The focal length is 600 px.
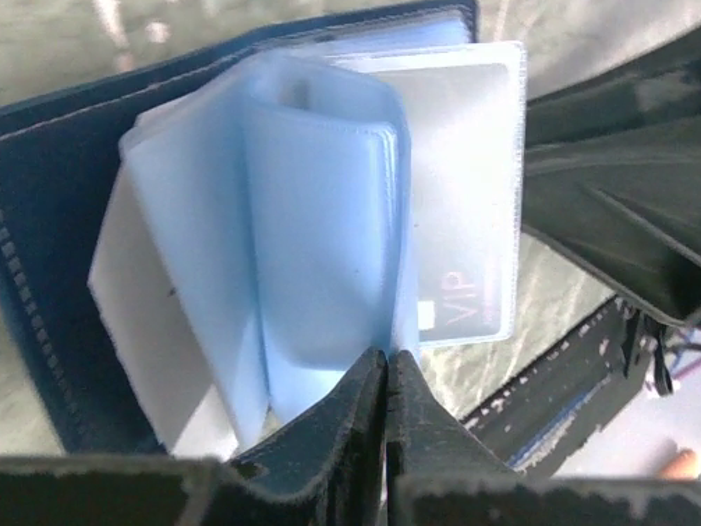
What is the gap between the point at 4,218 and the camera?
5.08 inches

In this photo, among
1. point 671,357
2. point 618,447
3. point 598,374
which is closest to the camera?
point 598,374

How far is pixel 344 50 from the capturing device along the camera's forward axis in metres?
0.16

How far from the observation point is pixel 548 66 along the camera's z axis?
23.2 centimetres

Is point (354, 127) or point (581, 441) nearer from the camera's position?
point (354, 127)

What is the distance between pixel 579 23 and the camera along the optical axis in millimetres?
235

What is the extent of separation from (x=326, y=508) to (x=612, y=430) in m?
0.46

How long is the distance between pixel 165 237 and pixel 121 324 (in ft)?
0.09

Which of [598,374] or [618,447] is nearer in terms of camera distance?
[598,374]

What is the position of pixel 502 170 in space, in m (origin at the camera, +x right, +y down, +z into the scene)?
(0.038, -0.023, 0.149)

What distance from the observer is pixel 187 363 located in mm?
153

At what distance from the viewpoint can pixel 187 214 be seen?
0.418 ft

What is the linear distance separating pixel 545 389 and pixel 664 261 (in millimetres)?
187

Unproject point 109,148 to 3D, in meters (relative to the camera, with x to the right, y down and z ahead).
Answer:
(-0.051, -0.024, 0.136)

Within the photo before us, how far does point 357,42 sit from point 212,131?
0.05m

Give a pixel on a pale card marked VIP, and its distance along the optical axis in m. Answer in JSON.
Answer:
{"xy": [471, 186], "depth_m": 0.148}

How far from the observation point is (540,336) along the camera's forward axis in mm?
312

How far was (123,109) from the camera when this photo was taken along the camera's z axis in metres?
0.14
